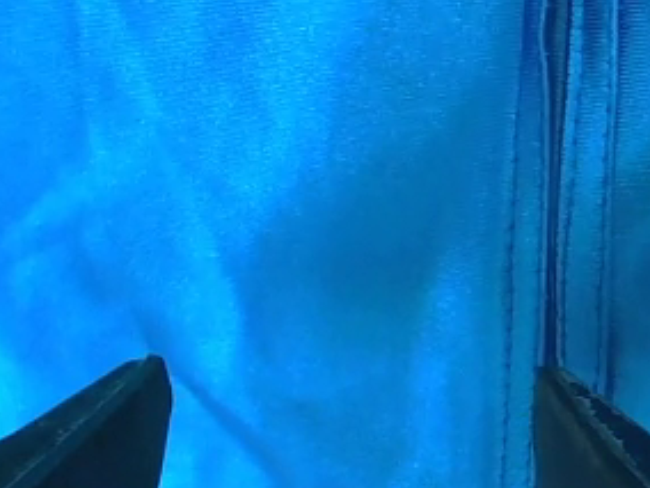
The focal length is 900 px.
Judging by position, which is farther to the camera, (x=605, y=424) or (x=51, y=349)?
(x=51, y=349)

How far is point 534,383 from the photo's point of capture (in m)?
0.161

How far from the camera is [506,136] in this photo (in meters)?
0.151

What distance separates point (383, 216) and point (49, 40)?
7.4 cm

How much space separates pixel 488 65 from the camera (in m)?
0.148

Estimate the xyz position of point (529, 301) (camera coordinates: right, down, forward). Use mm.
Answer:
(37, 10, 157)

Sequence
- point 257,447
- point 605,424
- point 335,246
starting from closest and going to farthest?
point 605,424, point 335,246, point 257,447

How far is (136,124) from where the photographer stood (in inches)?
6.95

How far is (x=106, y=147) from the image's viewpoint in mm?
181

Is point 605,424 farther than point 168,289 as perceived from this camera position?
No

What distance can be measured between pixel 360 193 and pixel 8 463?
0.084 meters

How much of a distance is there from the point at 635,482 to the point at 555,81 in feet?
0.246

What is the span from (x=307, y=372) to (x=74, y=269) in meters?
0.055

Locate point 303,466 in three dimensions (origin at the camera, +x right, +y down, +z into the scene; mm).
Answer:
(-4, 47, 191)

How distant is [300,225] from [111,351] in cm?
5.7

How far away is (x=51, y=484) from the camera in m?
0.099

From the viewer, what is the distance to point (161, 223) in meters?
0.184

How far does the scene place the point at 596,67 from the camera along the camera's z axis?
0.465 ft

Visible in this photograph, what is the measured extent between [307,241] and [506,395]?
0.048 metres

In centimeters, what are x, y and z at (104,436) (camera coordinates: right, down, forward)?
(-2.8, 2.5, 11.7)

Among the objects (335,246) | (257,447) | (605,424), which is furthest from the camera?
(257,447)

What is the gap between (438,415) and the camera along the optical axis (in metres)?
0.175
